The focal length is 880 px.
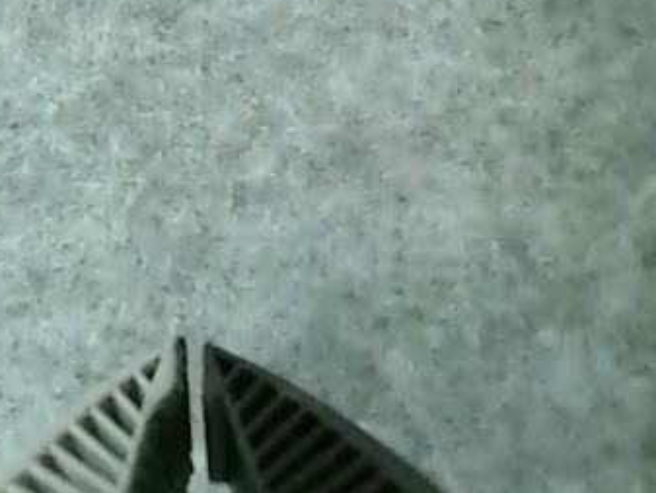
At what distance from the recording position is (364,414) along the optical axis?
0.152m

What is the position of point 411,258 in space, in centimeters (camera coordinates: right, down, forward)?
(1.5, 0.2, 15.7)

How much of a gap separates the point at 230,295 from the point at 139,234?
0.021 m

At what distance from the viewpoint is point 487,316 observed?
15.4 cm

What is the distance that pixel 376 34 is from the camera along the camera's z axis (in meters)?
0.167

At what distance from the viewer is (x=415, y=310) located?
0.508 ft

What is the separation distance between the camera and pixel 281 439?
0.350ft

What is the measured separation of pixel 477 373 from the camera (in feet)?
0.498

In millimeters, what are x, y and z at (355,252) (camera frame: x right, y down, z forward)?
(5, 1, 158)

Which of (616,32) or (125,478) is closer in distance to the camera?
(125,478)

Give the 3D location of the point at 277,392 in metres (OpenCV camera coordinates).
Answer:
(-0.007, 0.019, 0.116)

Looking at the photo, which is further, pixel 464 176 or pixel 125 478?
pixel 464 176

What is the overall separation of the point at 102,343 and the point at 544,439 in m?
0.080

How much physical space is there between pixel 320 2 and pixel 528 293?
0.068 metres

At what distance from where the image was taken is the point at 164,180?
0.541 ft

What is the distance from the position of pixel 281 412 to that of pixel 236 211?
0.190 ft

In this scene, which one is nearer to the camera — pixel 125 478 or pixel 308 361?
pixel 125 478

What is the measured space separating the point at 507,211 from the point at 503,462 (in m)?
0.043

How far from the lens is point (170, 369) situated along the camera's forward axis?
11.9cm

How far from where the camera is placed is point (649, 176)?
15.6 cm

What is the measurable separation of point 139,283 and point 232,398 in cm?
5.1
